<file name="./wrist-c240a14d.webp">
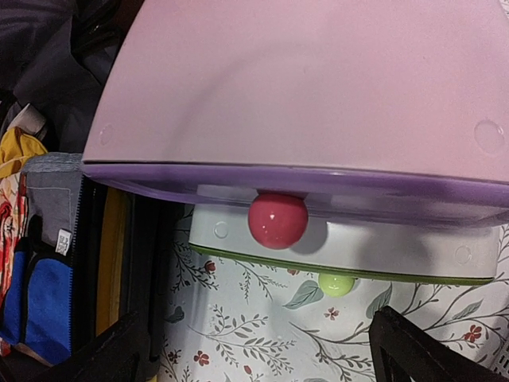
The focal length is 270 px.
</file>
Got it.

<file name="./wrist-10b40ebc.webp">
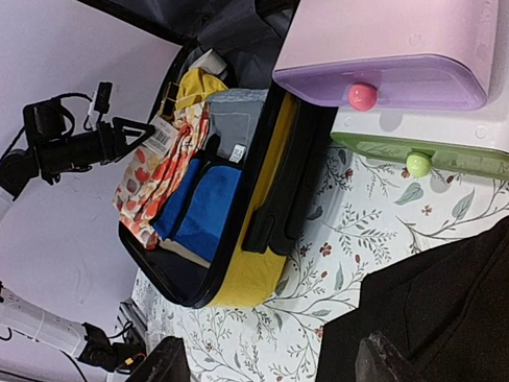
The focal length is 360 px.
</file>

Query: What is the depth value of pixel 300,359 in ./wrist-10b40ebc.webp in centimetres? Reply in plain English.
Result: Pixel 300,359 in ./wrist-10b40ebc.webp sits 38.9 centimeters from the camera.
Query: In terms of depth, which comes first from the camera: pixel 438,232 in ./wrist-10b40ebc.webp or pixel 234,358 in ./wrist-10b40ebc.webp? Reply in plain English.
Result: Comparing how far pixel 438,232 in ./wrist-10b40ebc.webp and pixel 234,358 in ./wrist-10b40ebc.webp are from the camera, the nearer is pixel 438,232 in ./wrist-10b40ebc.webp.
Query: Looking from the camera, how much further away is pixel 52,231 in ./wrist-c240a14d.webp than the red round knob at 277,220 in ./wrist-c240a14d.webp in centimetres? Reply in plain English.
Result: The distance from the camera to pixel 52,231 in ./wrist-c240a14d.webp minus the distance to the red round knob at 277,220 in ./wrist-c240a14d.webp comes out to 16.3 centimeters.
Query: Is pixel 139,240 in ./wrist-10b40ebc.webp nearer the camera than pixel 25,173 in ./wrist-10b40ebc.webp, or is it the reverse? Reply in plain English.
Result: Of pixel 139,240 in ./wrist-10b40ebc.webp and pixel 25,173 in ./wrist-10b40ebc.webp, the lower depth value goes to pixel 25,173 in ./wrist-10b40ebc.webp.
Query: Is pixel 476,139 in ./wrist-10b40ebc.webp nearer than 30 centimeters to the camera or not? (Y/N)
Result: Y.
